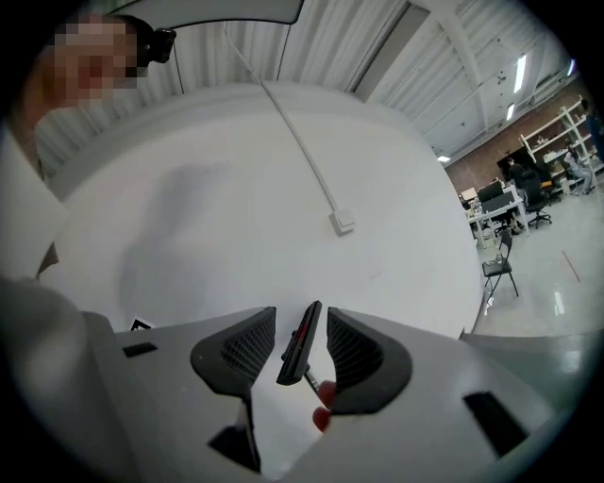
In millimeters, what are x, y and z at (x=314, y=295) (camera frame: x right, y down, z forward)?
(42, 197, 483)

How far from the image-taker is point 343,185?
634 mm

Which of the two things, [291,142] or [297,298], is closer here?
[297,298]

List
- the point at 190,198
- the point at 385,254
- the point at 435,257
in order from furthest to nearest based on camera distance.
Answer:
the point at 435,257 → the point at 385,254 → the point at 190,198

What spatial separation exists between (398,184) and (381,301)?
715mm

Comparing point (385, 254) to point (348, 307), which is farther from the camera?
point (385, 254)

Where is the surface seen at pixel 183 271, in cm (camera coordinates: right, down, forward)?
(-38.9, 10.2, 38.1)

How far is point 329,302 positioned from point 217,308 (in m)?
0.382

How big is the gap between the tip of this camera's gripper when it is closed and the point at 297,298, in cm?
38.8

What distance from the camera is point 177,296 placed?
0.356m

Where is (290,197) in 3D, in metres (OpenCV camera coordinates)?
(-0.050, -0.167, 0.547)

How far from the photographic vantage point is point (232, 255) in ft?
1.447

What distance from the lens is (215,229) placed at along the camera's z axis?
0.444m

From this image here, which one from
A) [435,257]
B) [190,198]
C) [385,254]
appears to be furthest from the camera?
[435,257]

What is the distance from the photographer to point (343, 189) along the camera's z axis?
62.6 cm

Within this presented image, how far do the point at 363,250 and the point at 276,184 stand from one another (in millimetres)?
456

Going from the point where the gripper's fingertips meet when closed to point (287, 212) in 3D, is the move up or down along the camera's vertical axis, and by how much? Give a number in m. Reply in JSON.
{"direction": "up", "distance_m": 0.156}

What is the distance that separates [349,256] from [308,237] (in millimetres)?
187

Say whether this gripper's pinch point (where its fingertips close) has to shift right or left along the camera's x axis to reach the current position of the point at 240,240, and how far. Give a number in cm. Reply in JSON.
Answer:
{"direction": "left", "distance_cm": 20.5}

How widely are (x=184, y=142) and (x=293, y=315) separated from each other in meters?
0.884

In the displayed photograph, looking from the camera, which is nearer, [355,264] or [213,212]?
[213,212]

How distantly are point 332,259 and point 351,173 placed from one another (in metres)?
0.461

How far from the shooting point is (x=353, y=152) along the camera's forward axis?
724mm

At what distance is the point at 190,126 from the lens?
1.640 feet

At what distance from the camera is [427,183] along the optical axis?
0.931 meters

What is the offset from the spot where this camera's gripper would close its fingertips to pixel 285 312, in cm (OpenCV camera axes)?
(-5.1, 18.9, 33.6)

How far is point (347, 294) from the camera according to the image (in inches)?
20.23
